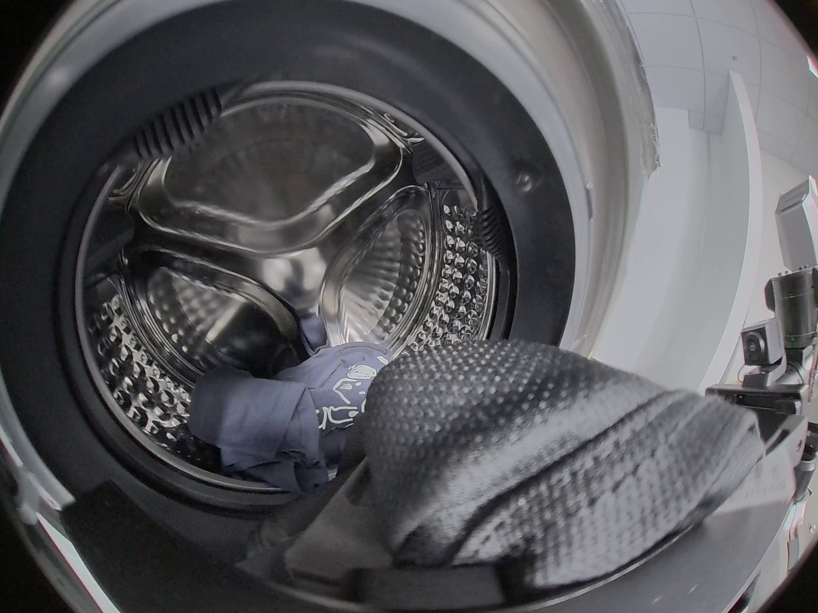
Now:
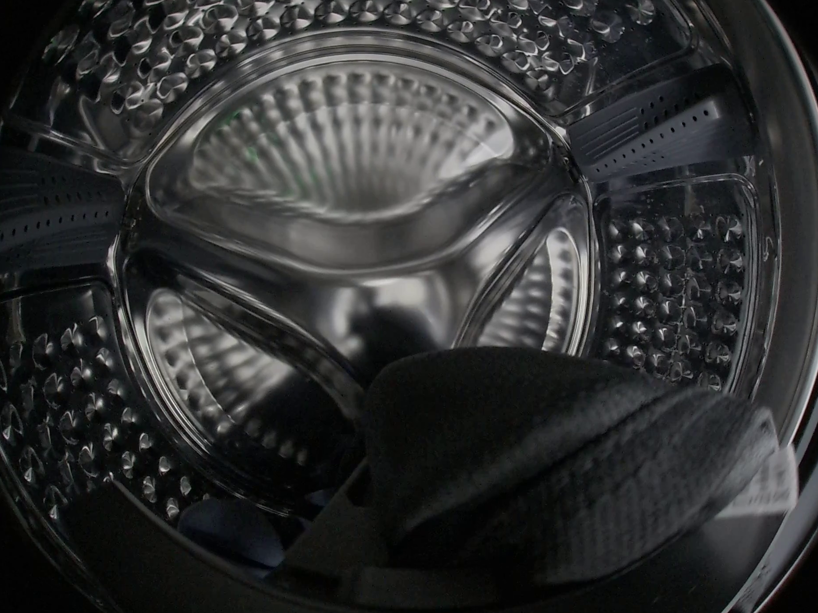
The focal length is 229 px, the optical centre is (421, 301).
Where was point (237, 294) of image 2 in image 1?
[207, 265]
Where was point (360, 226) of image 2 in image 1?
[274, 223]
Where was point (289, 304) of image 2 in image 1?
[242, 268]
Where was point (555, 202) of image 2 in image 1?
[402, 192]
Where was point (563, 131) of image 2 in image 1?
[409, 145]
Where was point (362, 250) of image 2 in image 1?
[275, 237]
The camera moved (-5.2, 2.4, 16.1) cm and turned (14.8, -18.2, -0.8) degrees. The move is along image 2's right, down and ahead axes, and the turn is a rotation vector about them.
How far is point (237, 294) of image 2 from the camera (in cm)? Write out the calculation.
In image 1: (207, 265)
Lens distortion: too large to triangulate
Estimated depth ≈ 13.7 cm
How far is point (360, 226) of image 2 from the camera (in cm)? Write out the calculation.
In image 1: (274, 223)
Lens distortion: too large to triangulate
Estimated depth ≈ 14.8 cm
